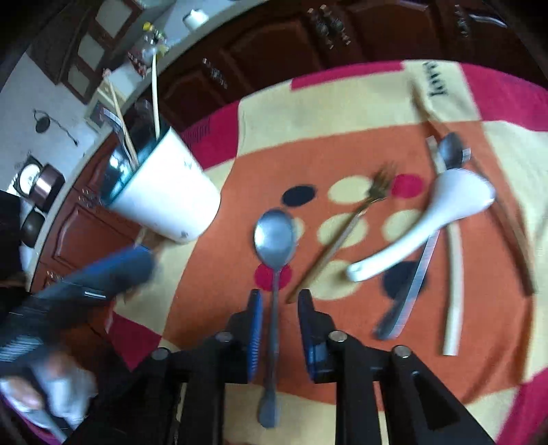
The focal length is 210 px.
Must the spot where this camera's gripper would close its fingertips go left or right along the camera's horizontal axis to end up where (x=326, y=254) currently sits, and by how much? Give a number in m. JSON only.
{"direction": "right", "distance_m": 0.037}

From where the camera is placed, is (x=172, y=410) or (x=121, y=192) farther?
(x=121, y=192)

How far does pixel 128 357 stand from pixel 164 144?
11.14 inches

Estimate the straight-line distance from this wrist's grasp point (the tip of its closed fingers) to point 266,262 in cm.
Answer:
5.4

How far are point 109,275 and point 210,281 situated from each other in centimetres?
12.7

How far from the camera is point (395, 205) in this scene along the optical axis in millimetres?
148

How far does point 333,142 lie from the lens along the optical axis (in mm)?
213

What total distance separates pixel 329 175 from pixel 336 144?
48mm

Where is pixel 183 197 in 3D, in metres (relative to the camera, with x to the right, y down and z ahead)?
(-0.098, -0.049, 0.207)

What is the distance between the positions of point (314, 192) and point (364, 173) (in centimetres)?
5.2

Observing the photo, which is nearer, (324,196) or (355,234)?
(355,234)

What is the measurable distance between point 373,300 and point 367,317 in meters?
0.012

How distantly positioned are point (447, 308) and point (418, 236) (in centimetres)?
5.5

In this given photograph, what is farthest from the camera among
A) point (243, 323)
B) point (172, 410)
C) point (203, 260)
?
point (203, 260)

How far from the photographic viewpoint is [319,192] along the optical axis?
0.191 m

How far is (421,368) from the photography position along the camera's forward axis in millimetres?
54

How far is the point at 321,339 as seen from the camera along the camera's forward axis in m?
0.079

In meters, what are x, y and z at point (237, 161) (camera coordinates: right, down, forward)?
(-0.056, -0.118, 0.287)

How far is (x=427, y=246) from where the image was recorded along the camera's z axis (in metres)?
0.120

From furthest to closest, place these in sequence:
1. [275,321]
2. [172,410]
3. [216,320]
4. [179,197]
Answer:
[179,197] → [216,320] → [275,321] → [172,410]

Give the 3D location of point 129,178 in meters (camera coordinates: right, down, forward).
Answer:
(-0.136, -0.060, 0.155)

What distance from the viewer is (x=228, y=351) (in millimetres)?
72

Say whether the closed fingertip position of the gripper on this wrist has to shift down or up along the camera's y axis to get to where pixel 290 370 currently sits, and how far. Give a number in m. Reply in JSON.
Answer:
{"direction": "down", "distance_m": 0.052}

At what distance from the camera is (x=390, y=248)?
0.129 meters

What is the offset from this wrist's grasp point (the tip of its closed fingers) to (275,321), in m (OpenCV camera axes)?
(-0.002, 0.023, 0.022)

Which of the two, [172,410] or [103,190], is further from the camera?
[103,190]

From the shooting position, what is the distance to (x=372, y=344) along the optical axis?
0.370 feet
